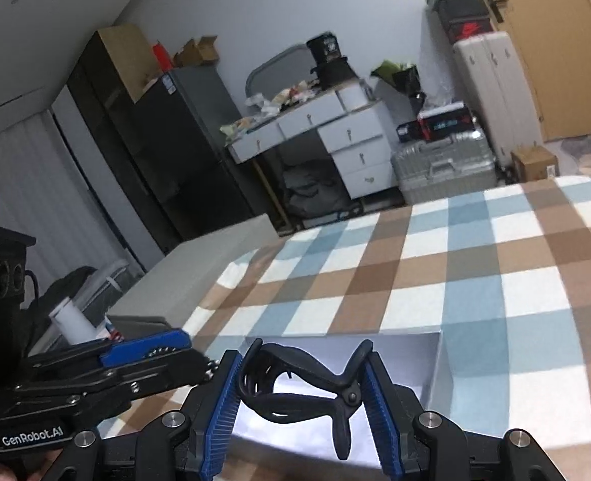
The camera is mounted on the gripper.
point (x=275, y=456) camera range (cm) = 16
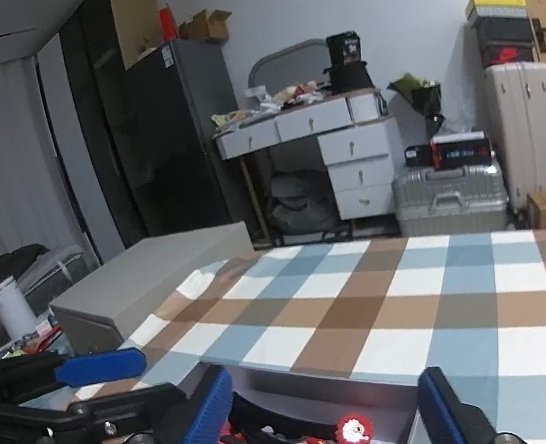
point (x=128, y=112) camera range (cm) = 233
